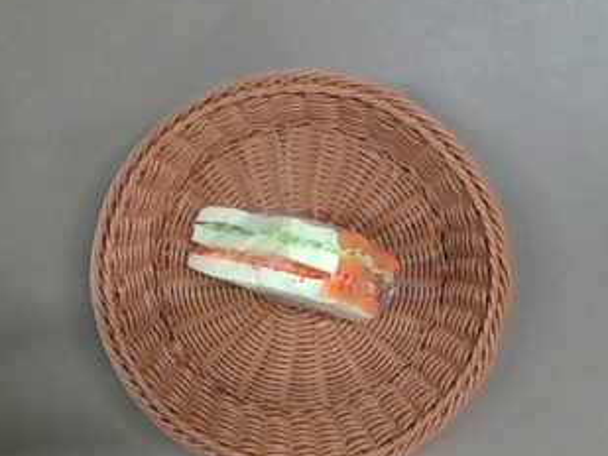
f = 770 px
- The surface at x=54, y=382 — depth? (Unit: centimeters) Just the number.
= 59.9
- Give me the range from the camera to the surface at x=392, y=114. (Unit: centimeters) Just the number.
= 52.2
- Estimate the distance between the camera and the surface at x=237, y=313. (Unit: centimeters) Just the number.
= 57.8
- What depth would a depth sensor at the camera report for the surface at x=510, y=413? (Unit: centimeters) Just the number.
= 60.7
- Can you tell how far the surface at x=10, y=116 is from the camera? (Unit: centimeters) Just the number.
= 57.0
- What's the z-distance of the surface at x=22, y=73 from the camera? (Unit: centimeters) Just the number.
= 56.6
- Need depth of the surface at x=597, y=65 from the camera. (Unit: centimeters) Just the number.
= 56.9
